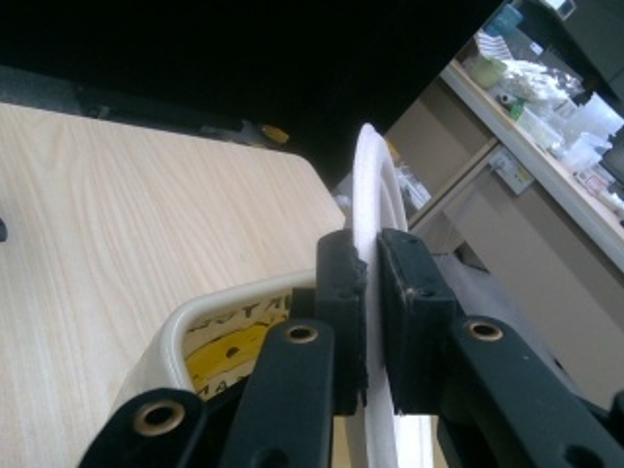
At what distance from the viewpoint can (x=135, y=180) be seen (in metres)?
0.414

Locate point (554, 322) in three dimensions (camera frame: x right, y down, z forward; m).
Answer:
(0.790, 0.289, 1.344)

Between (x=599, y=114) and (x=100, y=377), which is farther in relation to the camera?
(x=599, y=114)

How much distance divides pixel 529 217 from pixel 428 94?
0.603m

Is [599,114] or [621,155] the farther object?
[621,155]

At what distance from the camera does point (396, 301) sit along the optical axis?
80 millimetres

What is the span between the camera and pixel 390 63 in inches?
47.63

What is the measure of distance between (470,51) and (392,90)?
0.545 meters

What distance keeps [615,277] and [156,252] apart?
4.379 feet

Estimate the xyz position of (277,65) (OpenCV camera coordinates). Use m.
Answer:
(-0.093, -0.465, 1.171)

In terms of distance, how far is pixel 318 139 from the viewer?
4.594ft

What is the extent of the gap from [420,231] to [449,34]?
0.754 metres

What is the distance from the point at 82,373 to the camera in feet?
0.913

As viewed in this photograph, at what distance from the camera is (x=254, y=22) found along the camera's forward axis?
1021mm

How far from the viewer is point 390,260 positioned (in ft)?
0.296

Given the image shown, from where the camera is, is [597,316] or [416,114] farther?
[416,114]

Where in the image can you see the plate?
(369, 184)

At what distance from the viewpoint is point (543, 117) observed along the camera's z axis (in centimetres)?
152.2
